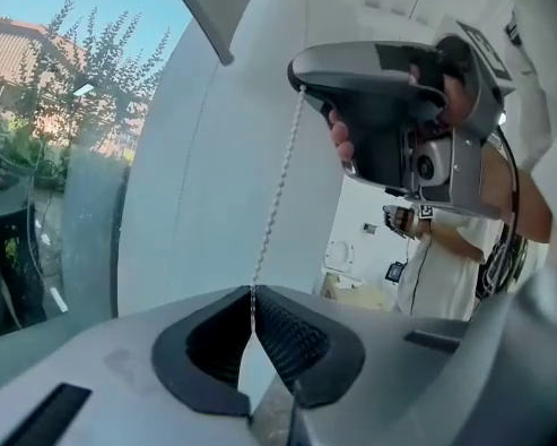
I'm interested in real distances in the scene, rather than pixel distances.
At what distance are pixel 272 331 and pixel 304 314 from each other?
0.027m

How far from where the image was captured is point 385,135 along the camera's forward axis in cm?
10.4

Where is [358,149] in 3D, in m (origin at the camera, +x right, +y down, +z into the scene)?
(0.060, -0.052, 0.115)

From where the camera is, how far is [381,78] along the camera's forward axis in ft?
0.249

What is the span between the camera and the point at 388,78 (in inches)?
2.93

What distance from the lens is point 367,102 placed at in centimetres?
9.2

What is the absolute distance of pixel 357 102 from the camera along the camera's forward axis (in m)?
0.094

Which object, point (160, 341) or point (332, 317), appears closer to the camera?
point (160, 341)

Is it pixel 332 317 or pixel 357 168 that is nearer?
pixel 332 317

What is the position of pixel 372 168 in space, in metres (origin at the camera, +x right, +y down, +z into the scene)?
(0.072, -0.039, 0.120)

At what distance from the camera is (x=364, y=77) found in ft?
0.255

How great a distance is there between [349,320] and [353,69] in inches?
5.13

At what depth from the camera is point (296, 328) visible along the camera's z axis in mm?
72

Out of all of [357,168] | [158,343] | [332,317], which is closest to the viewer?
[158,343]

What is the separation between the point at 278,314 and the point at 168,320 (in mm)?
51

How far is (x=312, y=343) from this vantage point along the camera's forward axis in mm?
64

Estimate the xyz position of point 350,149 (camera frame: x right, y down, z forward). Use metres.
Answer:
(0.055, -0.052, 0.117)

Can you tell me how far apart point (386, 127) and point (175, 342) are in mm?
164

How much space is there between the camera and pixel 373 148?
11.1 centimetres

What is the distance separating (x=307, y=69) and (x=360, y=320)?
13.5cm

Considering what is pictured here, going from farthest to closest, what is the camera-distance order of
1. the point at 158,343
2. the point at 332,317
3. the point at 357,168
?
1. the point at 357,168
2. the point at 332,317
3. the point at 158,343

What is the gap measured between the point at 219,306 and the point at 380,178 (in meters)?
0.136
